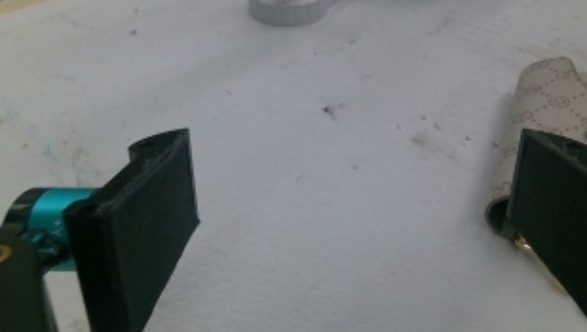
Camera distance of the point at (204, 82)? Answer in inches.
Looks like 10 in.
Camera distance of the point at (470, 95)? Answer in inches.
Looks like 9 in.
Camera distance of the point at (494, 184)? Answer in inches.
Looks like 7 in.
Camera distance of the point at (0, 88)? Answer in inches.
Looks like 10 in.
